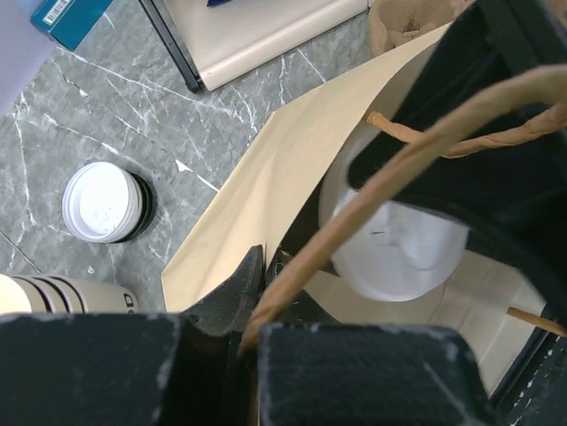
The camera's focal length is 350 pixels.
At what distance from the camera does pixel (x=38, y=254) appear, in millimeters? It's roughly 458 millimeters from the lens.
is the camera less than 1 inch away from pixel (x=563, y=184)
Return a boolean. False
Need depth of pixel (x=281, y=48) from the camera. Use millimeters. Somewhere near 438 millimeters.
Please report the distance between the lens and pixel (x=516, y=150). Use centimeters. 8.4 centimeters from the camera.
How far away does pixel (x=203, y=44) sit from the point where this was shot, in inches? Looks like 17.3 inches.
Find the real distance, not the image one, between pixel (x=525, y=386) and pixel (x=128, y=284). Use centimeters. Roughly 45.6 centimeters.
